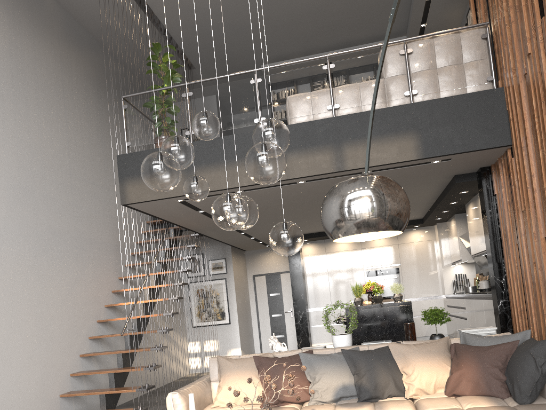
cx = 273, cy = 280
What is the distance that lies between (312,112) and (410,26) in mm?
4142

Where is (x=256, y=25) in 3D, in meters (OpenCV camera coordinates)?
(-0.27, -4.26, 7.81)

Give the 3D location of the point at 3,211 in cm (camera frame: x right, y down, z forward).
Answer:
(-304, -78, 527)

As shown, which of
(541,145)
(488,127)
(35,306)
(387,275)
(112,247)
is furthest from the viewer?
(387,275)

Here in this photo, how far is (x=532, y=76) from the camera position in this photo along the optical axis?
13.1ft

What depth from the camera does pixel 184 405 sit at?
13.2ft

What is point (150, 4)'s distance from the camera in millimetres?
6993

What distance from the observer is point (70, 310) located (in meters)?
6.25

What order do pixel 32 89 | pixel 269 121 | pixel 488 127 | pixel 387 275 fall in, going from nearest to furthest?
pixel 269 121 → pixel 488 127 → pixel 32 89 → pixel 387 275

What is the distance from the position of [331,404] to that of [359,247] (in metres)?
6.05

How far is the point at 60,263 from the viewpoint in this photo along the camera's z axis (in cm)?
617

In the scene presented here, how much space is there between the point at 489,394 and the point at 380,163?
2555mm

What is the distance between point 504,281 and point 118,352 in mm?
4913

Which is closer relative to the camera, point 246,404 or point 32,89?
point 246,404

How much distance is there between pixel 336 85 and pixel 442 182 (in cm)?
196

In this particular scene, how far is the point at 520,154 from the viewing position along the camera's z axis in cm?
452

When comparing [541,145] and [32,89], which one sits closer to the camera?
[541,145]

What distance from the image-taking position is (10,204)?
17.7 ft

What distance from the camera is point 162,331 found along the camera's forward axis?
638cm

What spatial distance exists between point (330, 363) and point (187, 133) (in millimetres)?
3149

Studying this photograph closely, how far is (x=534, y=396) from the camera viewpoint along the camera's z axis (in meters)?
3.42

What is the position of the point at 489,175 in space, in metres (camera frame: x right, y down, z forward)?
(2.54, -1.24, 5.48)

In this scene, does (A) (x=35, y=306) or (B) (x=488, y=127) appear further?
(A) (x=35, y=306)
